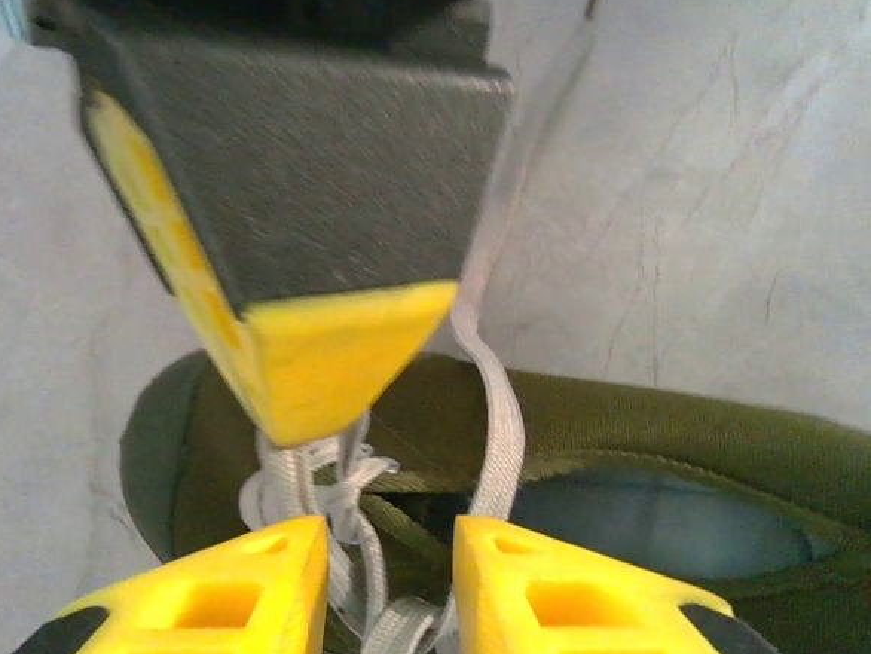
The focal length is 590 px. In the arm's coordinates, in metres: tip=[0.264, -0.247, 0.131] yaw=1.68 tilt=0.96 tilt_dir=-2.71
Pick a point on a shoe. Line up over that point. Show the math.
Shoe: at (633, 428)
Spot straight below the gripper: (538, 572)
Error right in the picture ≈ 0.038 m
Error up in the picture ≈ 0.030 m
Picture right, in the arm's axes = (cos(yaw), sin(yaw)) = (cos(1.68), sin(1.68)) = (-0.109, 0.994)
Picture up, in the arm's axes = (-sin(yaw), cos(yaw)) = (-0.994, -0.109)
Move = error right × picture right + error up × picture up = 0.038 × (-0.109, 0.994) + 0.030 × (-0.994, -0.109) = (-0.034, 0.035) m
Goal = tip + move = (0.264, -0.247) + (-0.034, 0.035) = (0.230, -0.212) m
Length of the move = √((-0.034)² + 0.035²) = 0.049 m
Lined up before moving (within 0.02 m)? 0.049 ≥ 0.02, so no
